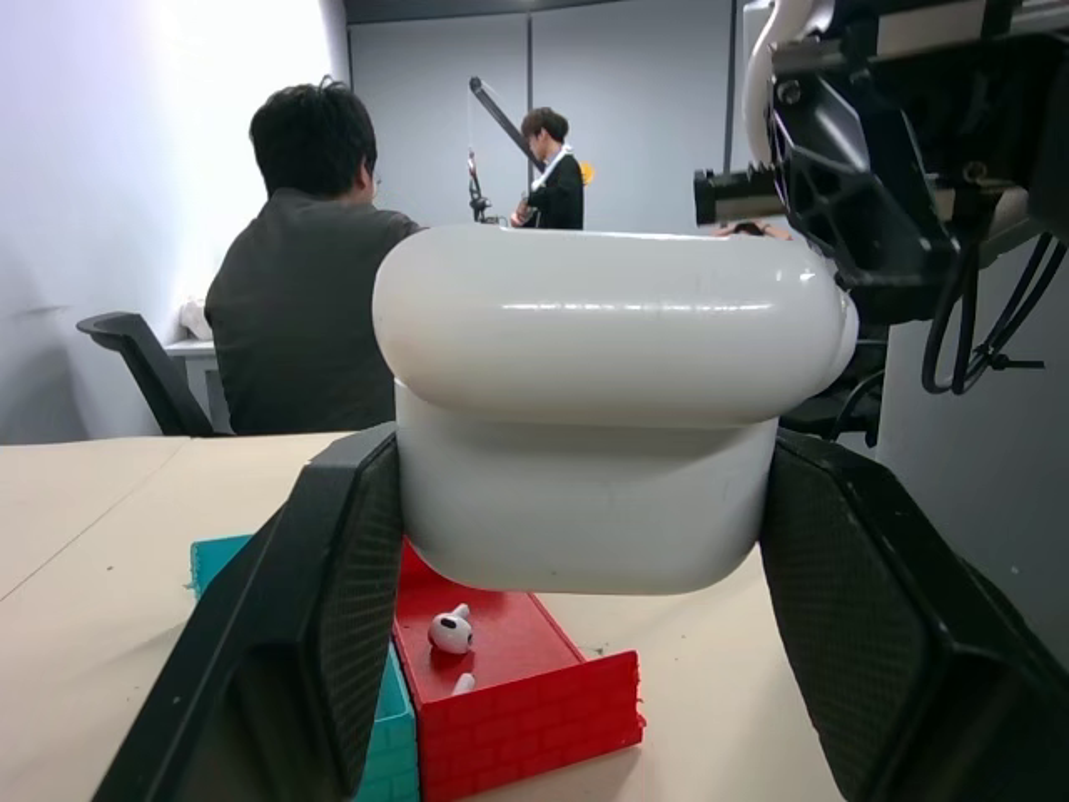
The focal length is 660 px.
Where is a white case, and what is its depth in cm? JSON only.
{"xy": [612, 418], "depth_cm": 7.8}
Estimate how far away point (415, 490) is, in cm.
8.8
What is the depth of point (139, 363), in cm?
85.4
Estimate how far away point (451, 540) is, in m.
0.088
